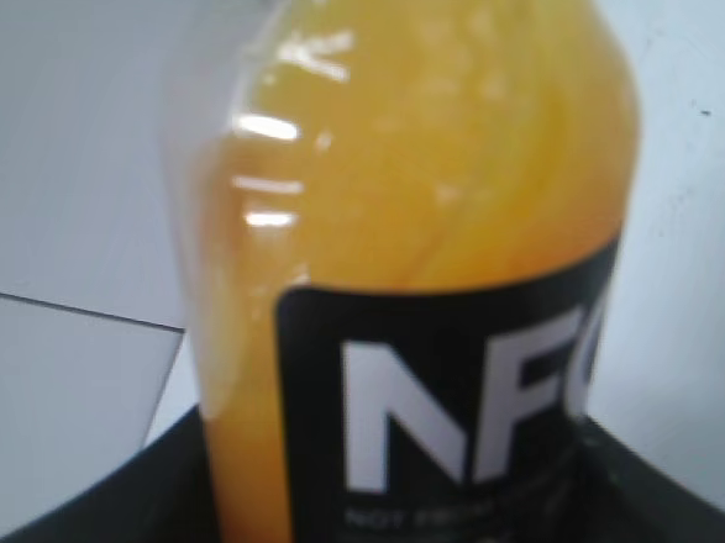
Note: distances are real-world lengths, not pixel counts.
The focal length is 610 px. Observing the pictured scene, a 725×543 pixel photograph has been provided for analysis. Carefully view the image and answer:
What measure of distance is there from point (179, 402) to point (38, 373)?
8.5cm

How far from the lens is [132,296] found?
0.397m

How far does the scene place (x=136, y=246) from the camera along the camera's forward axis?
39.2 centimetres

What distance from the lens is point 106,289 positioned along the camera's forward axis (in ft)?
1.271

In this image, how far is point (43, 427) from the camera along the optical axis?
0.384 m

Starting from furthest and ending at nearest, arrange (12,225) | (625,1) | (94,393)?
(94,393), (12,225), (625,1)

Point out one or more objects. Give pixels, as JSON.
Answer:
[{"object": "bottle", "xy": [432, 227]}]

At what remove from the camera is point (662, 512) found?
74mm

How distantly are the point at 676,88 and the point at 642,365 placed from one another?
0.090 metres

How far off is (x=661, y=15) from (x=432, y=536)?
20.5 cm

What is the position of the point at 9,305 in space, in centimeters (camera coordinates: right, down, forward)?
(-20.4, 1.9, 35.8)

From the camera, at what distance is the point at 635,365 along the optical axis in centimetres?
17.8

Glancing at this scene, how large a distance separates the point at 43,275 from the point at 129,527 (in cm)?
33.8

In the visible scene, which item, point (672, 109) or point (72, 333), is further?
point (72, 333)

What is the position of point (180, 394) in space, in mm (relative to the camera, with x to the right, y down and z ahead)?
(-119, 81, 405)

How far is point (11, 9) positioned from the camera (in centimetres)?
32.8

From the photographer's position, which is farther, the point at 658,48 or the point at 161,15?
the point at 161,15

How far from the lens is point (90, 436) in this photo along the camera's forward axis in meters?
0.401
